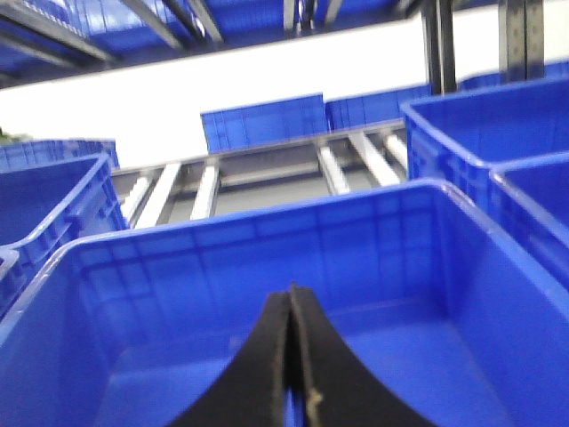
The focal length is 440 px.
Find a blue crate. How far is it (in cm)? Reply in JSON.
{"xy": [283, 120], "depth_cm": 153.2}
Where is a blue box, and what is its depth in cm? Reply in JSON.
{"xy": [463, 133], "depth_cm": 79.8}
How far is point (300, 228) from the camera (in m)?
0.486
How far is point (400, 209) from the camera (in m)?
0.487
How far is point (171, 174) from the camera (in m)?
1.091
